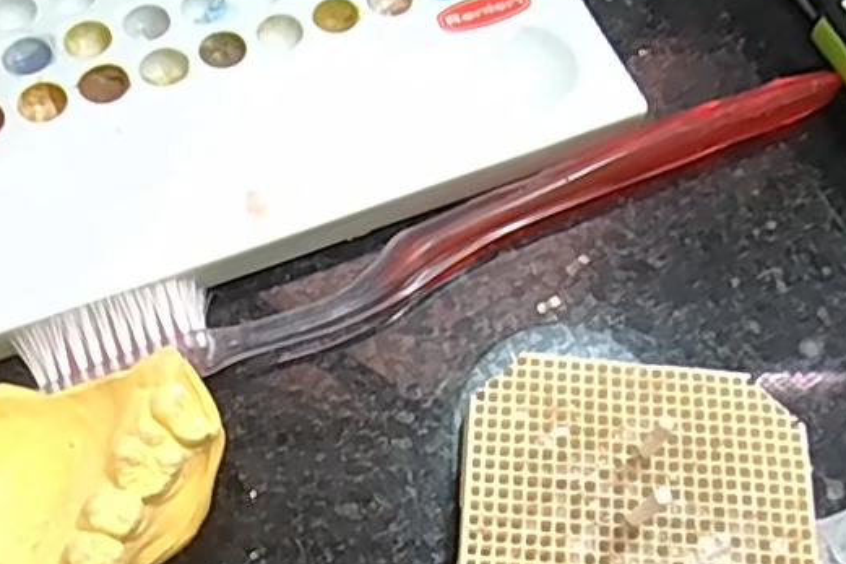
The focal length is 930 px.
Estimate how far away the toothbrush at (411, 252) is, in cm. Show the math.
Edges: (23, 362), (836, 94)
Real span across the line of sight ≈ 18.4 cm
Apparent span = √((836 − 23)² + (362 − 94)²) = 856 px
Depth = focal length × real span / apparent span = 930 × 18.4 / 856 = 20.0 cm
